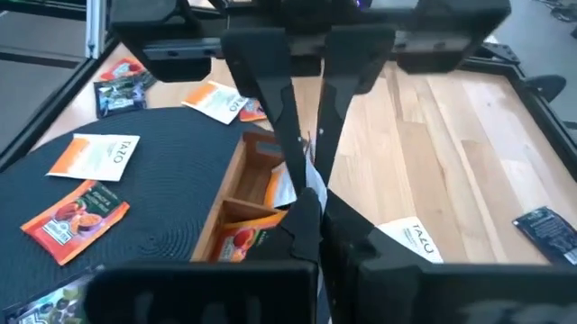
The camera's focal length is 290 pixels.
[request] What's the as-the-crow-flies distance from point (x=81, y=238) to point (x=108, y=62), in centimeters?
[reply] 31.4 cm
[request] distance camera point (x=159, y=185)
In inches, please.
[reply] 13.1 in
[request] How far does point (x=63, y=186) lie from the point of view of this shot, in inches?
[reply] 12.5 in
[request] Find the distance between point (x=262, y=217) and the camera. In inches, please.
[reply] 10.8 in
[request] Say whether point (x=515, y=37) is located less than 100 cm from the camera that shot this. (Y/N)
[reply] N
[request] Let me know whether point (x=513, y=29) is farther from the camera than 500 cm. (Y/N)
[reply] N
